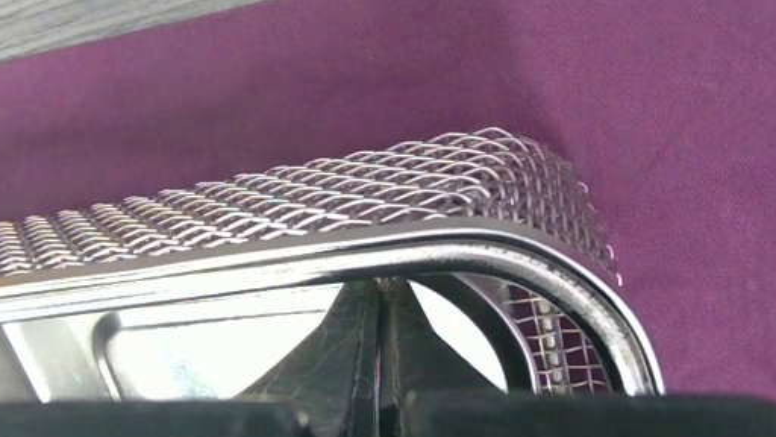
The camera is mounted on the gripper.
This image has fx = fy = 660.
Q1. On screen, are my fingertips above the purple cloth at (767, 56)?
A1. No.

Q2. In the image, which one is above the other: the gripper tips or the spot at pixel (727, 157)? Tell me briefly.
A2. The spot at pixel (727, 157) appears above the gripper tips in the image.

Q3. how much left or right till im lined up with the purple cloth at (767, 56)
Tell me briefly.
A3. Should be 3.1 inches right.

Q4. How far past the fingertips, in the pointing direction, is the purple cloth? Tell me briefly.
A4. Roughly 1.0 inches.

